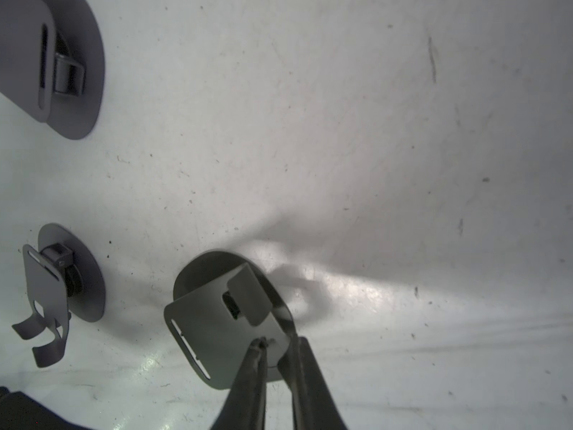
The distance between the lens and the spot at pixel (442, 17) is 0.082 m.
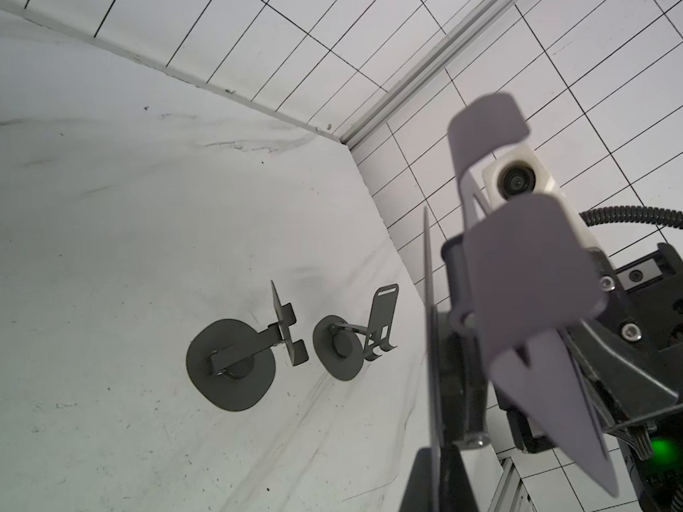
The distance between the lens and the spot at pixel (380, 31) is 0.629 m.
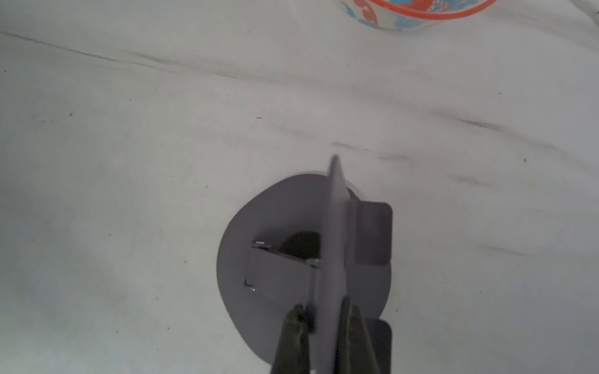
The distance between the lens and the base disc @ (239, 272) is 0.161 m.
